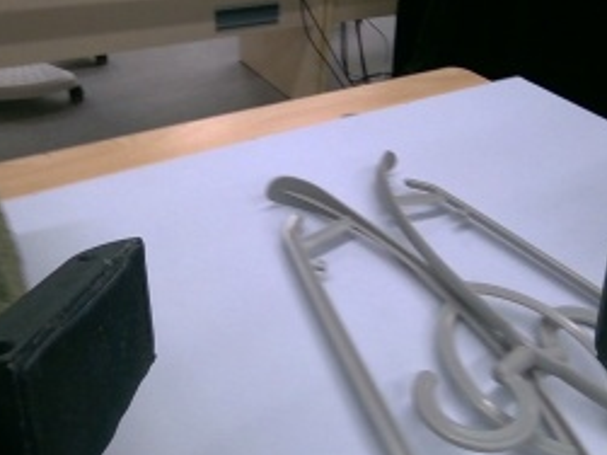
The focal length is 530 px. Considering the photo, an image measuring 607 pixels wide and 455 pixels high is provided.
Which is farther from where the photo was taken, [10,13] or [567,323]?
[10,13]

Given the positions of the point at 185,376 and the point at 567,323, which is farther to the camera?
the point at 567,323

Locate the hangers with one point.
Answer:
(448, 294)

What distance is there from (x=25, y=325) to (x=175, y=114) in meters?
1.819

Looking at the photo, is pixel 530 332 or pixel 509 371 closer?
pixel 509 371

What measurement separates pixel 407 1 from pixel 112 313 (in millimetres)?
1604

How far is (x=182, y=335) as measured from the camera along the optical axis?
0.322 meters

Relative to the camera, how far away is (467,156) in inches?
20.19

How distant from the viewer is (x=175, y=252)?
37.9 centimetres

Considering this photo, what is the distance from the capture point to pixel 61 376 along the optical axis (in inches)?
2.67

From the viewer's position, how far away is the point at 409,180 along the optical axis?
0.450 metres

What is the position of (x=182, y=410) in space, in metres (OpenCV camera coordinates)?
(-0.065, 0.098, 0.282)

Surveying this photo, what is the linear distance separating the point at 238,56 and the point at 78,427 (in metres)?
2.291

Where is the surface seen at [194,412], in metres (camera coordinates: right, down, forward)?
(-0.058, 0.099, 0.280)

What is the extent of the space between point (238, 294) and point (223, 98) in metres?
1.677

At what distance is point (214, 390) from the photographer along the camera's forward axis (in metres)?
0.292

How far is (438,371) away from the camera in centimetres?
31.0

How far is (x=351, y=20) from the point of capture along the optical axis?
5.732 feet
